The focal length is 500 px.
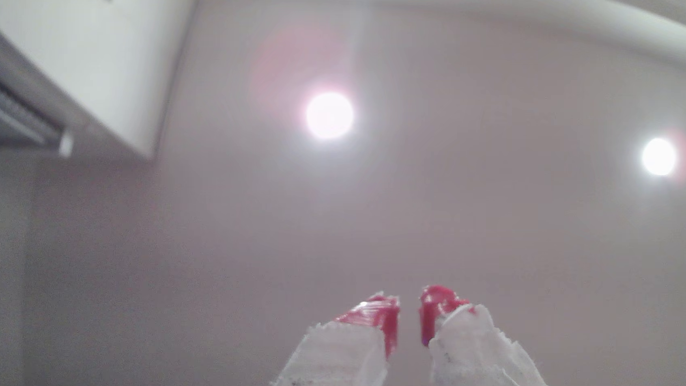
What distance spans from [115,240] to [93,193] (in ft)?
0.320

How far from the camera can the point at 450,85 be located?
0.789 metres

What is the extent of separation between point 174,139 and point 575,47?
726 mm

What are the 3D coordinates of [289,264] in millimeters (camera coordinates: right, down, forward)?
(-82, 108, 755)

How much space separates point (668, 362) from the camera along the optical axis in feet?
2.326

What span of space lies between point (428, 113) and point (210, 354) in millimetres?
521

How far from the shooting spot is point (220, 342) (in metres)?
0.742

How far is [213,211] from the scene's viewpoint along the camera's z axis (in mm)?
769

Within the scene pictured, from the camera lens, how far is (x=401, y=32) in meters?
0.804

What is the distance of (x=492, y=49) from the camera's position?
79.8 cm

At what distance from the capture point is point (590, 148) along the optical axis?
30.34 inches

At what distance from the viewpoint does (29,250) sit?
2.499 feet

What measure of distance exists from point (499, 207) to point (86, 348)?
0.760 meters

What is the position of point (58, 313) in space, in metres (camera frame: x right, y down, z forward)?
(-0.534, 0.219, 0.746)

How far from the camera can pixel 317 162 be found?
77.6cm

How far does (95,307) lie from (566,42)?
967mm

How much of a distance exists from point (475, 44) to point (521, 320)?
0.466 meters

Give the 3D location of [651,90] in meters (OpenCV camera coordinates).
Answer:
(0.591, -0.203, 0.785)
